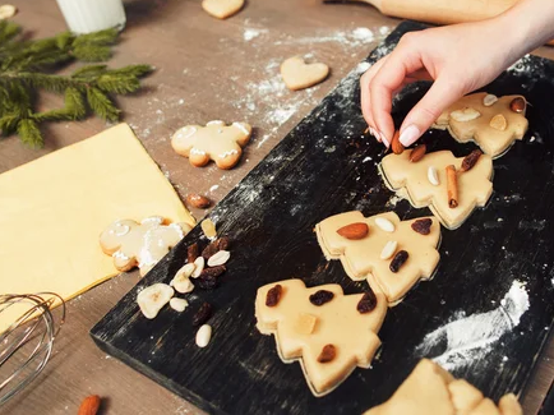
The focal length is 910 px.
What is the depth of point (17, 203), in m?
0.735
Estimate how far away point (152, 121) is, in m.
0.806
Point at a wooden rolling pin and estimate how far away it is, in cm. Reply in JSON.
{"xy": [494, 1], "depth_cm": 84.4}
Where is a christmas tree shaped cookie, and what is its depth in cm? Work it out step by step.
Location: (321, 328)
Edges: (255, 303), (377, 349)
Apparent span = sqrt((377 - 255)^2 + (349 - 303)^2) = 130 px
Real span: about 8.9 cm
Depth = focal length * real span / apparent span = 910 * 8.9 / 130 = 62.3 cm
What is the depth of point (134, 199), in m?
0.735
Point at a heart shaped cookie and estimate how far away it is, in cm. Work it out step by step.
Location: (303, 73)
Edges: (281, 73), (328, 73)
Apparent span = 328 - 281 = 47 px
Real span: about 4.3 cm
Depth = focal length * real span / apparent span = 910 * 4.3 / 47 = 83.3 cm
